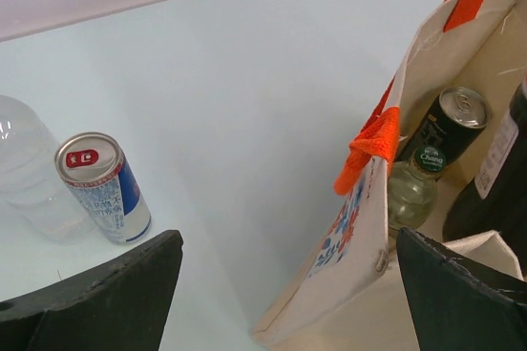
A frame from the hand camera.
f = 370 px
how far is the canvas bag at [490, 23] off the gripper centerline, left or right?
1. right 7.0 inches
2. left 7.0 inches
1

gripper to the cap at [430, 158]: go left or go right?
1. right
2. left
1

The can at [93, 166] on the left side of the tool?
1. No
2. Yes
2

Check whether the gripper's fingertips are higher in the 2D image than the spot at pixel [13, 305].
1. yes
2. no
1

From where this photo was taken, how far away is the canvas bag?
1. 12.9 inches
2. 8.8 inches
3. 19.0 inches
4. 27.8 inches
1

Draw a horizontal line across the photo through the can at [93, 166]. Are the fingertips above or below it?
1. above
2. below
2

